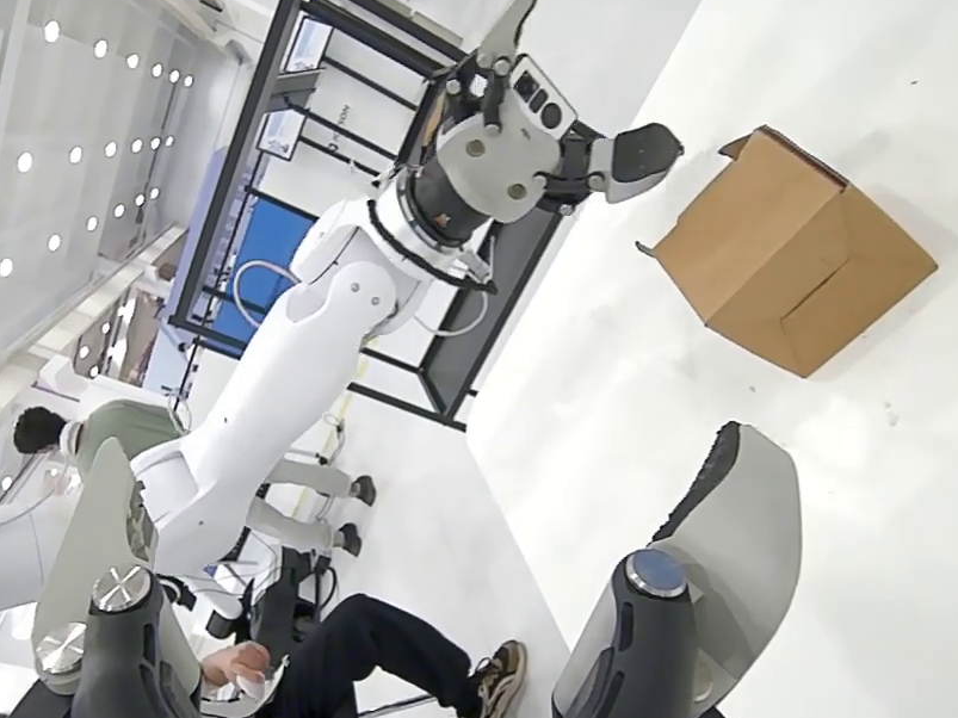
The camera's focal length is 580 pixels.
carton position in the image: (795, 255)
